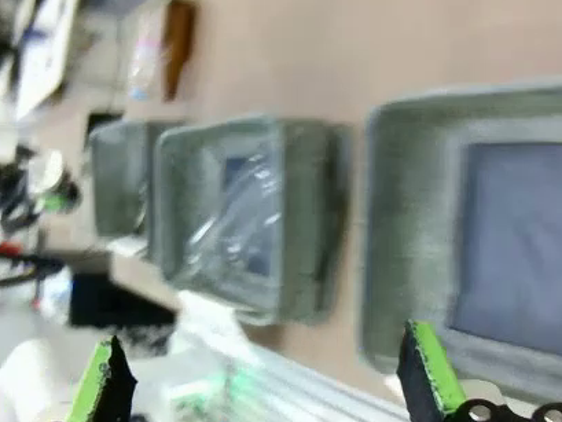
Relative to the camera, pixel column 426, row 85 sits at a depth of 462 mm.
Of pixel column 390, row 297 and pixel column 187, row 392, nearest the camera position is pixel column 390, row 297.
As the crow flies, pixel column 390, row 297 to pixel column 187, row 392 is 678 mm.
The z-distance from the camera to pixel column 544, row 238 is 358 mm.
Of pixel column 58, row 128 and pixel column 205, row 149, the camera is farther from pixel column 58, row 128.
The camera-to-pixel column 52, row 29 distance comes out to 2064 mm.
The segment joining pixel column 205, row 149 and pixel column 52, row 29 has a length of 1814 mm.
